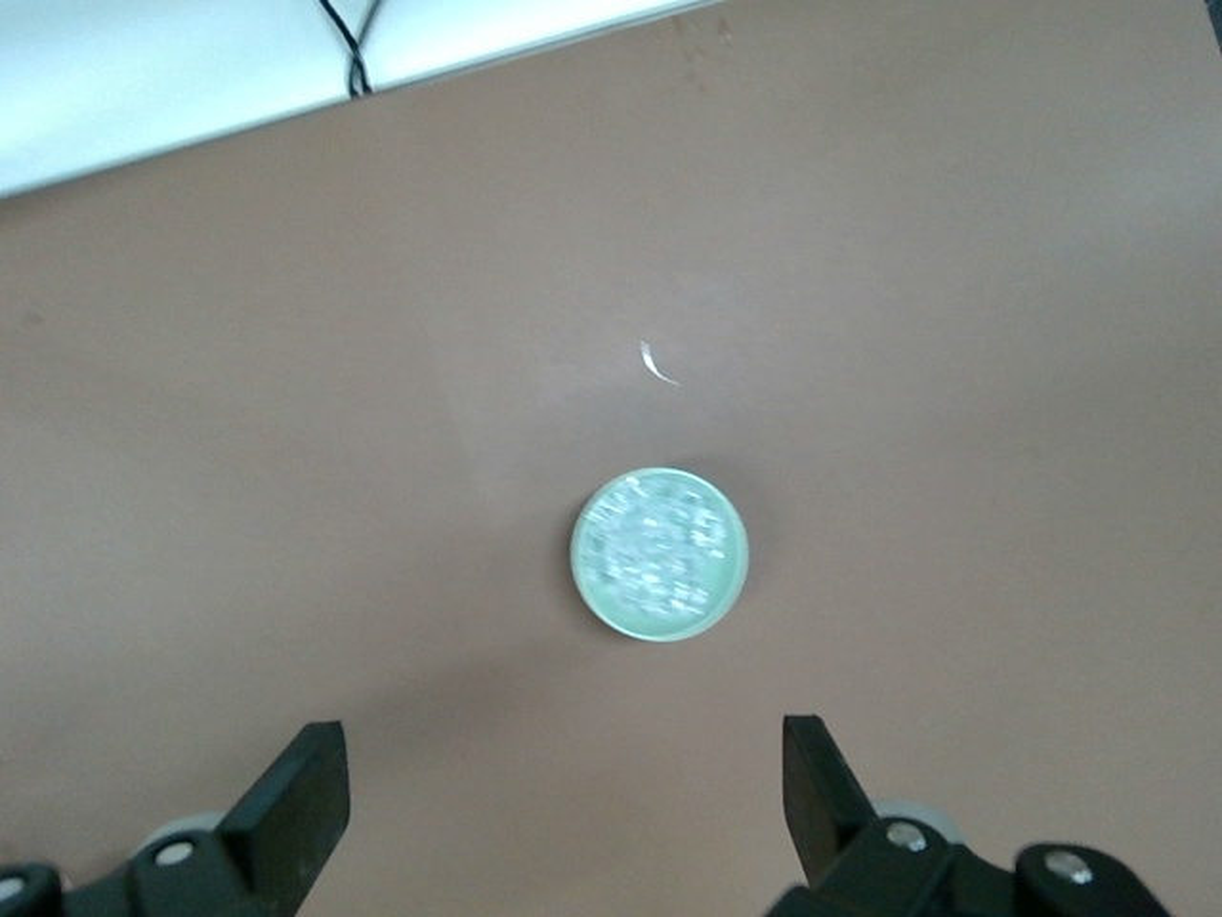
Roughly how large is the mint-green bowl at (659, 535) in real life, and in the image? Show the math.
Physical size ≈ 13.9 cm
Edges: (571, 554), (747, 554)
Size in pixels = 747 − 571 = 176 px
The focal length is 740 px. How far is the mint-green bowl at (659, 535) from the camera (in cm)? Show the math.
Distance = focal length × physical size / size in pixels = 740 × 13.9 / 176 = 58.4 cm
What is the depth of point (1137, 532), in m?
0.668
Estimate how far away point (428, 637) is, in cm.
61.1
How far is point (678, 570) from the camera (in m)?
0.597
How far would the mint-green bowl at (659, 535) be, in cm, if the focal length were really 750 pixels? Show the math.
Distance = focal length × physical size / size in pixels = 750 × 13.9 / 176 = 59.2 cm
